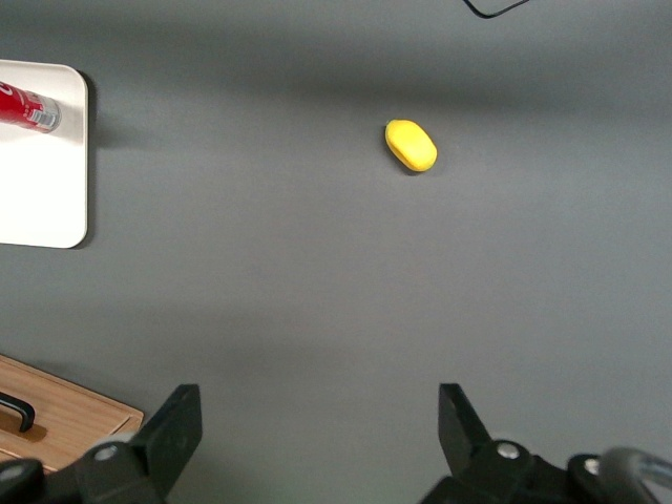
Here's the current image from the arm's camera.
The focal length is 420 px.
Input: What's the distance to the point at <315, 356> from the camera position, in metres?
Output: 0.62 m
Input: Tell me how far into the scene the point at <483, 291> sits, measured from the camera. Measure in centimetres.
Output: 61 cm
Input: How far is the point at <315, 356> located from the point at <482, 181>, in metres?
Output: 0.35 m
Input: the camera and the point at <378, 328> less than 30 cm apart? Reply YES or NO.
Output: NO
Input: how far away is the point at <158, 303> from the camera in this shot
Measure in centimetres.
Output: 60 cm
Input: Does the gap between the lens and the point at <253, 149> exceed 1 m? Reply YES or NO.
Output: NO
